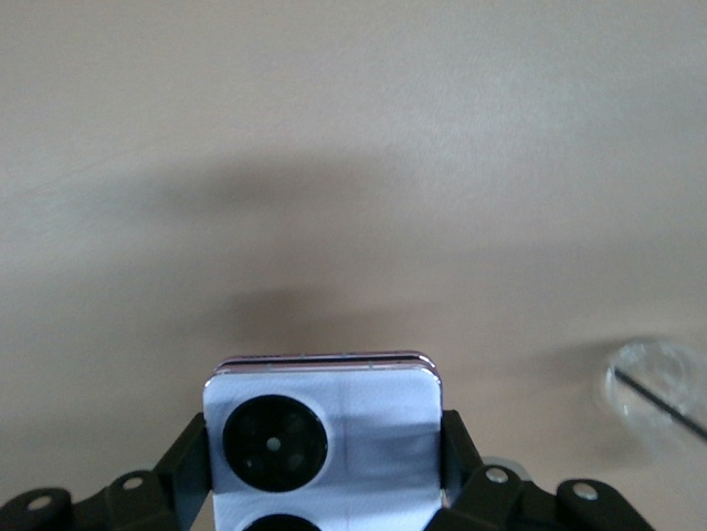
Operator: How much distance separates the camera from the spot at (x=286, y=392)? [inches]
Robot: Around 5.1 inches.
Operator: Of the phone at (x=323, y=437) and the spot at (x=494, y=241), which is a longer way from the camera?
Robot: I'd go with the spot at (x=494, y=241).
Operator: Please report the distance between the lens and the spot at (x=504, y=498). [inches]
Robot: About 3.9 inches.
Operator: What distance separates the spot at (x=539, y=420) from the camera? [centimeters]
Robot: It's roughly 29.7 centimeters from the lens.
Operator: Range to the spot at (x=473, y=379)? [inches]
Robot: Roughly 11.4 inches from the viewpoint.
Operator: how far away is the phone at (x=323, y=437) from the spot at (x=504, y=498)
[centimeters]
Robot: Best guess: 5.4 centimeters.
